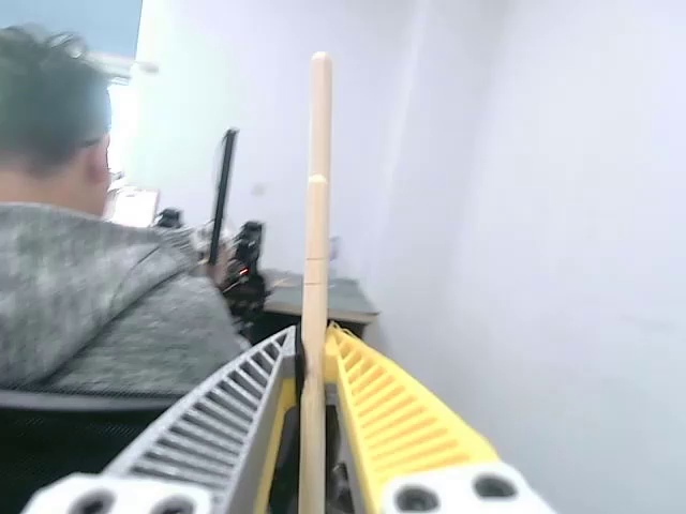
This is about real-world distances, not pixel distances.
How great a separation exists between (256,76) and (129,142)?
576mm

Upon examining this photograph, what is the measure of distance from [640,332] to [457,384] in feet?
2.200

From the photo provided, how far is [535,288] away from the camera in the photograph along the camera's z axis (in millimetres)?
1161

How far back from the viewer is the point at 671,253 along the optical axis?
2.714 feet

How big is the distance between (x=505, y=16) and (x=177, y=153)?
1.292 metres

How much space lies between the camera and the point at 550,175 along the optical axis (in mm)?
1163

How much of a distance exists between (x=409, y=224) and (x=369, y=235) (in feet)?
0.736

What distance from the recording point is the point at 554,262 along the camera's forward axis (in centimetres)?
110.7

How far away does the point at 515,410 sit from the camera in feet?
3.890

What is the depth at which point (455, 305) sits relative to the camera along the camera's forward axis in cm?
153.4

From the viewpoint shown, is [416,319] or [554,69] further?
[416,319]

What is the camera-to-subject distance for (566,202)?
43.10 inches

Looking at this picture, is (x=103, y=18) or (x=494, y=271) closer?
(x=494, y=271)

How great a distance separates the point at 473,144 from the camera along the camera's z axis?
5.004 ft

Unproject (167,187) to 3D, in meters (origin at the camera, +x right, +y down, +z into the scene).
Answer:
(-0.672, -0.258, 2.007)

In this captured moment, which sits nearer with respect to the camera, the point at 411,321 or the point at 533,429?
the point at 533,429

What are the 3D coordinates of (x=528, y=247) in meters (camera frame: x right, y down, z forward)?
(0.487, -0.007, 1.204)

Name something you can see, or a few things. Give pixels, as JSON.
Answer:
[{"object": "chopstick", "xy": [313, 269]}, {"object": "grey hoodie", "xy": [98, 301]}]
